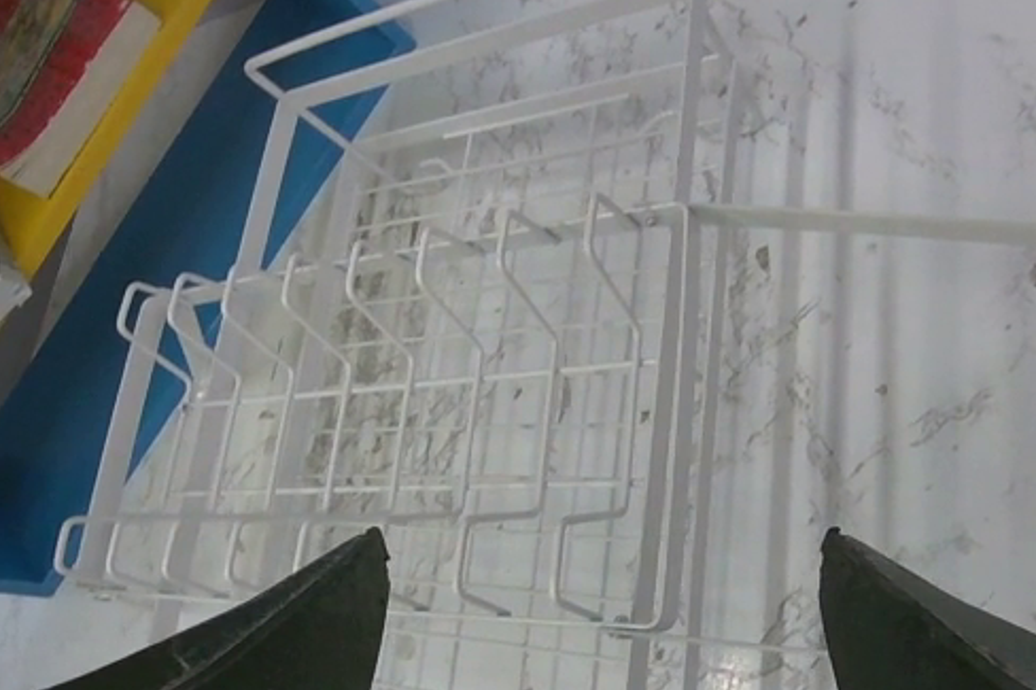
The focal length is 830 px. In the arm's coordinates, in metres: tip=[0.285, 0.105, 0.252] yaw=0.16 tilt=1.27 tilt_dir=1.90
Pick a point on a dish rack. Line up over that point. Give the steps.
Dish rack: at (472, 366)
Going straight down, the gripper lands at: (873, 666)
Gap right in the picture: about -0.213 m
Gap up in the picture: about 0.184 m
Picture right, in the arm's axes = (cos(yaw), sin(yaw)) = (cos(0.16), sin(0.16)) = (0.987, 0.159)
Picture up, in the arm's axes = (-sin(yaw), cos(yaw)) = (-0.159, 0.987)
Move = gap right * picture right + gap up * picture up = -0.213 * (0.987, 0.159) + 0.184 * (-0.159, 0.987) = (-0.239, 0.148) m
Goal = tip + move = (0.285, 0.105) + (-0.239, 0.148) = (0.046, 0.253) m
Length of the move = sqrt((-0.239)^2 + 0.148^2) = 0.281 m
Lined up before moving (within 0.02 m)? 0.281 >= 0.02, so no
